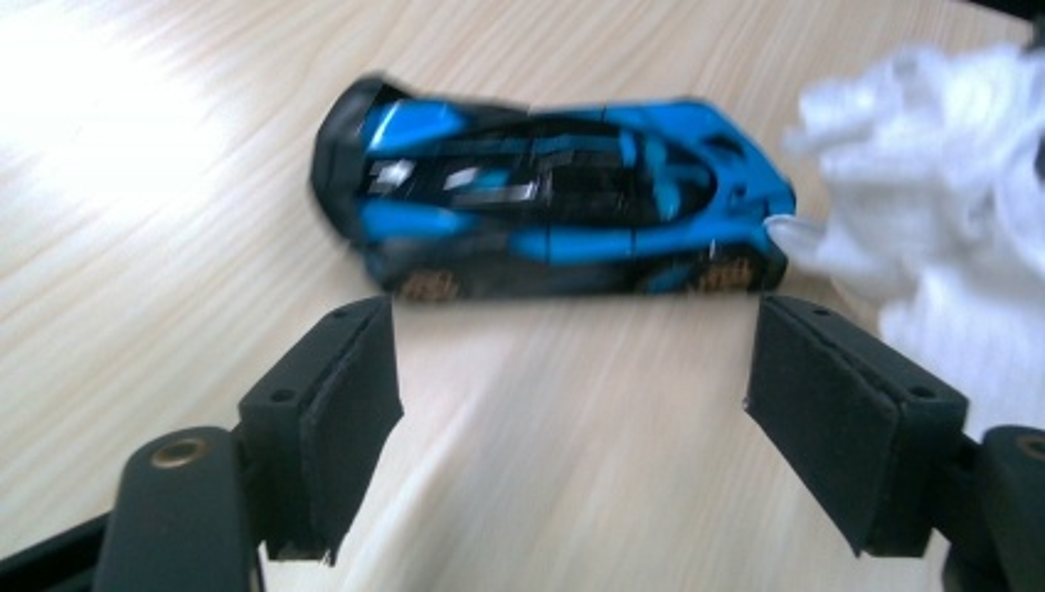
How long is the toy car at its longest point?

The actual length of the toy car is close to 13.4 centimetres.

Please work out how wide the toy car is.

In reality, the toy car is 5.6 centimetres wide.

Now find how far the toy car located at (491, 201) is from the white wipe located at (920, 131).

The white wipe located at (920, 131) and the toy car located at (491, 201) are 9.7 centimetres apart.

